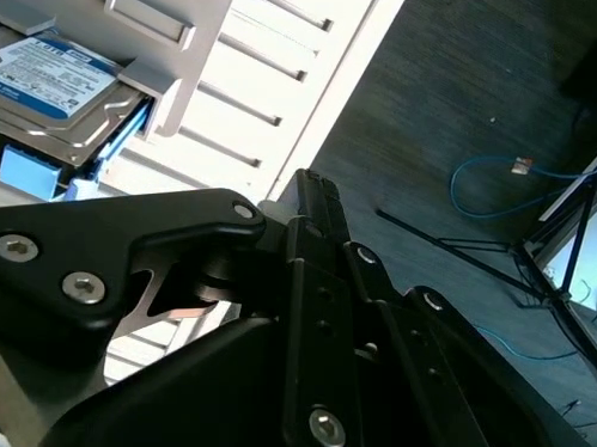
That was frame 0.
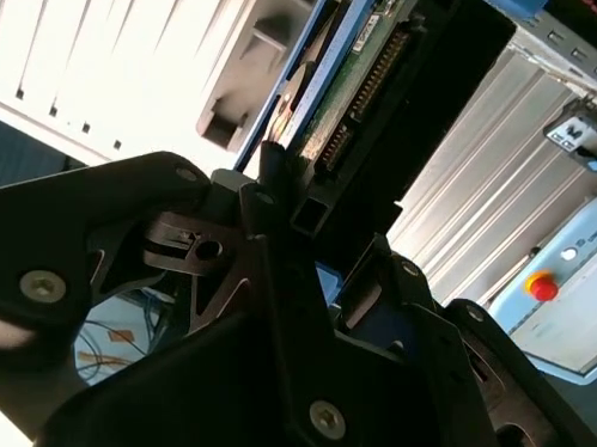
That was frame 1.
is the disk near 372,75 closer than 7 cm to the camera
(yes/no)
no
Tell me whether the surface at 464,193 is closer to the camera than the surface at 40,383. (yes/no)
no
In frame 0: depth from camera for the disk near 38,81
26.2 cm
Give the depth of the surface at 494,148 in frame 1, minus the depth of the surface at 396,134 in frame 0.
-72.0 cm
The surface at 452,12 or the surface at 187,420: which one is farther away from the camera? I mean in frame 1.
the surface at 452,12
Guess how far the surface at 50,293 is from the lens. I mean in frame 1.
6.9 cm
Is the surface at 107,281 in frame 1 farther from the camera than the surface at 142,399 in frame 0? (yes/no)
yes
